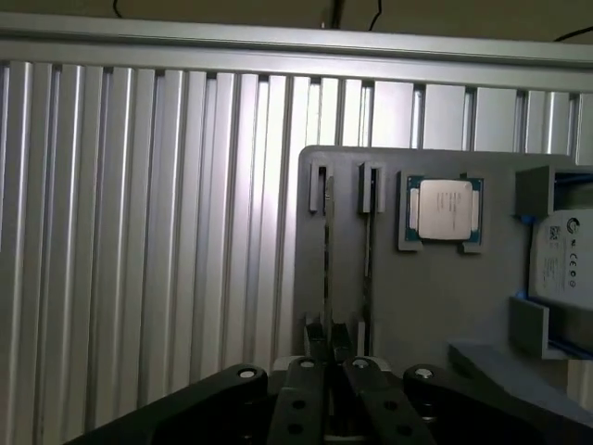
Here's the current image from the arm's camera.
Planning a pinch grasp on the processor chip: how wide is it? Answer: 52 mm
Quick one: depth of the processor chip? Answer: 256 mm
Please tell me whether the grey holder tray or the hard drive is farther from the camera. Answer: The grey holder tray
